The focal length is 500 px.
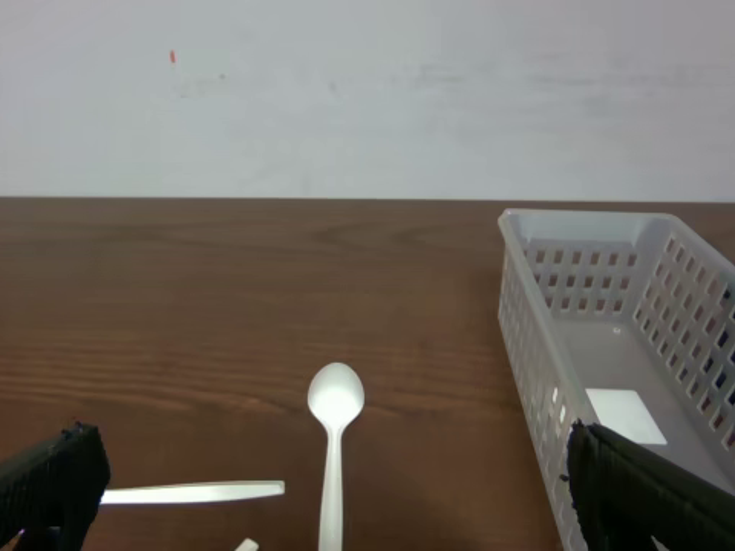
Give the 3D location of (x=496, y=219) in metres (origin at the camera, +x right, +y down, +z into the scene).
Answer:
(0.146, -0.064, 0.578)

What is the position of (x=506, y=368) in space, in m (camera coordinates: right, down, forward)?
(0.099, 0.067, 0.365)

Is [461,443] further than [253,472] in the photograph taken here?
Yes

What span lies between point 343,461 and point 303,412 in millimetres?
46

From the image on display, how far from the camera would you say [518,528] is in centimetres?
26.1

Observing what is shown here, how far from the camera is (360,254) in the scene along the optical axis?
1.639 ft

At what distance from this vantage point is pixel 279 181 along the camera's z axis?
59.5 centimetres

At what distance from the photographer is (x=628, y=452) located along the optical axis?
0.266 ft

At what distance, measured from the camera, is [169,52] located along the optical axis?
1.679 feet

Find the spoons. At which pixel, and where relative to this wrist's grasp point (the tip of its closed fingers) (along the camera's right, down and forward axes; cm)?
(334,429), offset (-1.3, 6.1, 21.0)

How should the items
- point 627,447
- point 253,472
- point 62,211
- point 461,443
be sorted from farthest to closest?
1. point 62,211
2. point 461,443
3. point 253,472
4. point 627,447

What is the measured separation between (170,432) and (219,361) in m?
0.068

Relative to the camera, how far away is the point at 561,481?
25.5 centimetres

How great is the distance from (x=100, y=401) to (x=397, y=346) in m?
0.213

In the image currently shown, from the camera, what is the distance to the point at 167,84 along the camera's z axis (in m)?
0.530

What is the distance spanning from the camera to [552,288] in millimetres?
400

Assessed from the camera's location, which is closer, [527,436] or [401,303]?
[527,436]

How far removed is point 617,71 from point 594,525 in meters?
0.555
